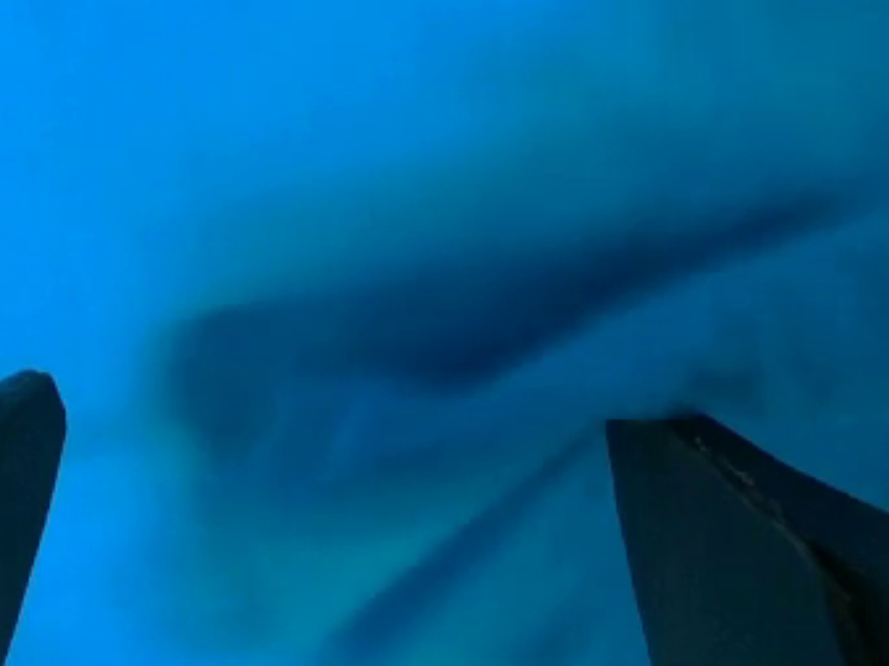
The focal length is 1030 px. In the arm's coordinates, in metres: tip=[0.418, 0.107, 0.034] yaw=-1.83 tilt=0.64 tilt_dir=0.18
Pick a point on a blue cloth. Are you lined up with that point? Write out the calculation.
Blue cloth: pixel (394, 61)
Where the gripper would land if lowered vertically: (377, 351)
Gap right in the picture ≈ 0.003 m
Gap up in the picture ≈ 0.046 m
Picture right, in the arm's axes = (cos(yaw), sin(yaw)) = (cos(-1.83), sin(-1.83)) = (-0.256, -0.967)
Picture up, in the arm's axes = (-sin(yaw), cos(yaw)) = (0.967, -0.256)
Move = gap right · picture right + gap up · picture up = 0.003 · (-0.256, -0.967) + 0.046 · (0.967, -0.256) = (0.044, -0.015) m
New position = tip + move = (0.418, 0.107) + (0.044, -0.015) = (0.462, 0.092) m
Distance to move = √(0.044² + (-0.015)²) = 0.046 m
Lined up (within 0.02 m)? 0.046 ≥ 0.02, so no
